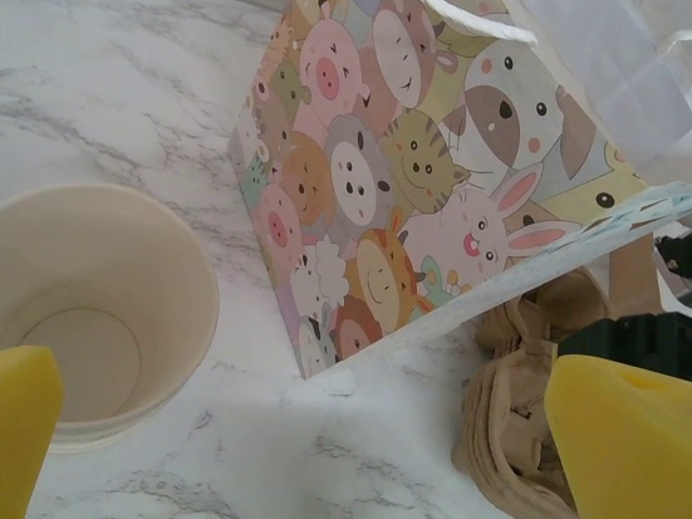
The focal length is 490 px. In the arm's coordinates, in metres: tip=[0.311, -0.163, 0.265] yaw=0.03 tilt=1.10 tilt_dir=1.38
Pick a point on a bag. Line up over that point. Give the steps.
Bag: at (417, 156)
Going straight down, the gripper lands at: (138, 469)
Error right in the picture ≈ 0.082 m
Error up in the picture ≈ 0.124 m
Picture right, in the arm's axes = (cos(yaw), sin(yaw)) = (cos(0.03), sin(0.03)) = (1.000, 0.030)
Picture up, in the arm's axes = (-sin(yaw), cos(yaw)) = (-0.030, 1.000)
Move = error right × picture right + error up × picture up = 0.082 × (1.000, 0.030) + 0.124 × (-0.030, 1.000) = (0.078, 0.126) m
New position = tip + move = (0.311, -0.163) + (0.078, 0.126) = (0.389, -0.037) m
Length of the move = √(0.078² + 0.126²) = 0.148 m
Already lined up (within 0.02 m)? 0.148 ≥ 0.02, so no
